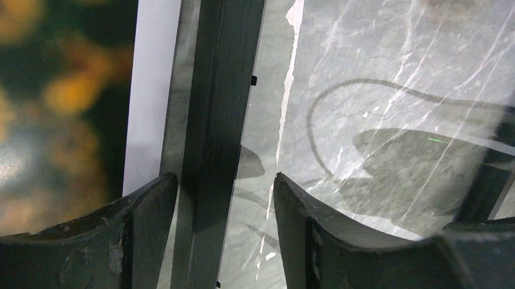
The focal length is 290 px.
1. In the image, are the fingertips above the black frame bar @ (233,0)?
nope
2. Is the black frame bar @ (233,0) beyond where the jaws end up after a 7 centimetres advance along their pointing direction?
nope
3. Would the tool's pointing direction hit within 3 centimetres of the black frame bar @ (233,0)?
nope
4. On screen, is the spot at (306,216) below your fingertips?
yep
